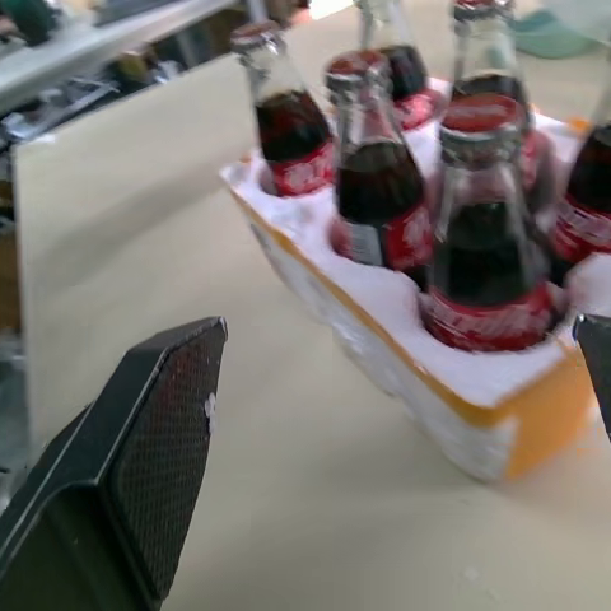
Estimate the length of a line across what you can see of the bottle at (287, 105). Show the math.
Real size ≈ 3.3 cm
Endpoints: (255, 116), (310, 99)
Apparent size = sqrt((310 - 255)^2 + (116 - 99)^2) = 58 px
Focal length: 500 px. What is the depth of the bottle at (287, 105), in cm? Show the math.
Depth = focal length * real size / apparent size = 500 * 3.3 / 58 = 28.4 cm
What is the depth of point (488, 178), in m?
0.165
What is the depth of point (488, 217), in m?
0.170
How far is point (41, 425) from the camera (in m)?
0.358
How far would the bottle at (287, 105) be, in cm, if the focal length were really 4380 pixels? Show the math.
Depth = focal length * real size / apparent size = 4380 * 3.3 / 58 = 249.2 cm
